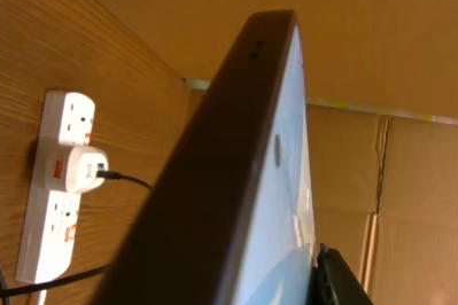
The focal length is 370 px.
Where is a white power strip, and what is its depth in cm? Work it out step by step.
Location: (53, 205)
Opposite edges: (41, 281), (71, 93)
Span in the image = sqrt((71 - 41)^2 + (281 - 93)^2) = 190 px
Real span: about 20.2 cm
Distance = focal length * real span / span in the image = 370 * 20.2 / 190 = 39.3 cm
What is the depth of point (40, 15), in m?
0.37
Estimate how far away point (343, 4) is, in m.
0.38
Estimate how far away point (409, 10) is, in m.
0.37
